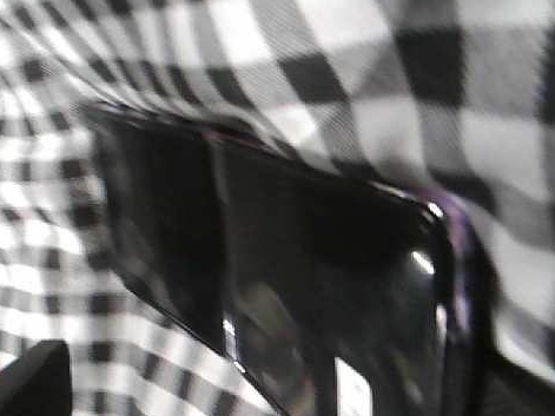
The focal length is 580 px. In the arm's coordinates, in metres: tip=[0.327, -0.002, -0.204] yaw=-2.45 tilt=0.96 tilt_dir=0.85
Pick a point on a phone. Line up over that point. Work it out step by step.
Phone: at (282, 289)
Going straight down, the gripper lands at: (318, 352)
Offset right in the image ≈ -0.016 m
Offset up in the image ≈ 0.008 m
Image right, in the arm's axes = (cos(yaw), sin(yaw)) = (cos(-2.45), sin(-2.45)) = (-0.770, -0.638)
Image up, in the arm's axes = (-sin(yaw), cos(yaw)) = (0.638, -0.770)
Move = offset right * image right + offset up * image up = -0.016 * (-0.770, -0.638) + 0.008 * (0.638, -0.770) = (0.017, 0.004) m
Goal = tip + move = (0.327, -0.002) + (0.017, 0.004) = (0.344, 0.002) m
Distance to move = sqrt(0.017^2 + 0.004^2) = 0.017 m
Lined up before moving (within 0.02 m)? 0.017 < 0.02, so yes
